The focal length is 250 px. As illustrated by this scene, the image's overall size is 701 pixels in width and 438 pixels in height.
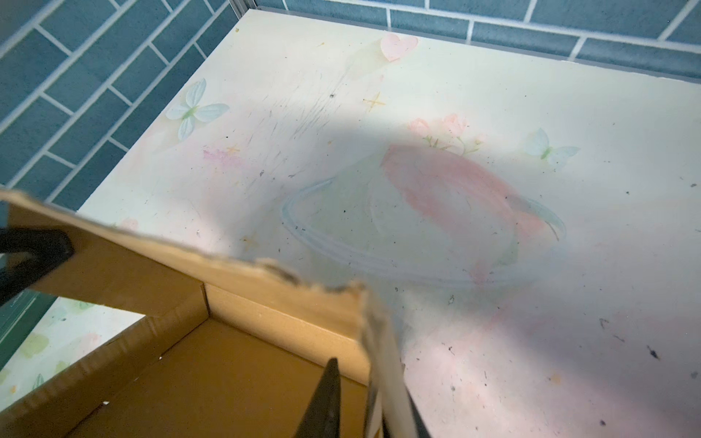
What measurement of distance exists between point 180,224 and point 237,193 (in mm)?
83

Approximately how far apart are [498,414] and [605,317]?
0.11 m

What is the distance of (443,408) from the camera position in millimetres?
190

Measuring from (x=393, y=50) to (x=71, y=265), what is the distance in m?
0.39

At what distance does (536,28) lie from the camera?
296 millimetres

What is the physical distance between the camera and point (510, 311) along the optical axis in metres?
0.20

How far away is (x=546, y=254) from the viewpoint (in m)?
0.21

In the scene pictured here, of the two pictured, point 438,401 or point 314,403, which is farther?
point 438,401

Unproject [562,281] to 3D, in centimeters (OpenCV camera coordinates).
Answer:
(16.9, 4.0, 20.3)

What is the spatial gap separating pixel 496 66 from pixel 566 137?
0.12 meters

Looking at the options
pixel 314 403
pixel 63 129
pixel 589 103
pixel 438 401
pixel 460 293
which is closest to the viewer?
pixel 314 403

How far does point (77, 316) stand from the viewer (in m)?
0.30

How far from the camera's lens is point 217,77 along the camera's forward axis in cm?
40.8

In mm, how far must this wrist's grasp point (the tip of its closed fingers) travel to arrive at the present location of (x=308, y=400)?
119

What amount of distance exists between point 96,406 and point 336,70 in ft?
1.32

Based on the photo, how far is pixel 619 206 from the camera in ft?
0.70

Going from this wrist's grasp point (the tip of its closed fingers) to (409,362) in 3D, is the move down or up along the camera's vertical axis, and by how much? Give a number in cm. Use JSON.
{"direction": "down", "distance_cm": 5.3}

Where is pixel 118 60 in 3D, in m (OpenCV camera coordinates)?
(-0.373, -0.247, 0.385)

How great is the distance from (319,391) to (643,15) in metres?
0.42

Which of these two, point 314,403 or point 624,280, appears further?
point 624,280

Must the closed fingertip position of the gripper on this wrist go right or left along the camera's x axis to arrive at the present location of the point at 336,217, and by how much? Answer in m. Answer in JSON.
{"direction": "left", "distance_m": 0.021}

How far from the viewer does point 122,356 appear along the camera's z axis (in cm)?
17.9

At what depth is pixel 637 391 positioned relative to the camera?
0.17 meters

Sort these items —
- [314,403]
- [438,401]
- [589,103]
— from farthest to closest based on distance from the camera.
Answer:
[589,103]
[438,401]
[314,403]

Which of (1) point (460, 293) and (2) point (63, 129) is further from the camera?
(2) point (63, 129)

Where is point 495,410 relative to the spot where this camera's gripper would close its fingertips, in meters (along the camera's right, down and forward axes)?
(0.104, 0.075, 0.088)

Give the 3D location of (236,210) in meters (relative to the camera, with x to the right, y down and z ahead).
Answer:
(-0.147, -0.021, 0.301)
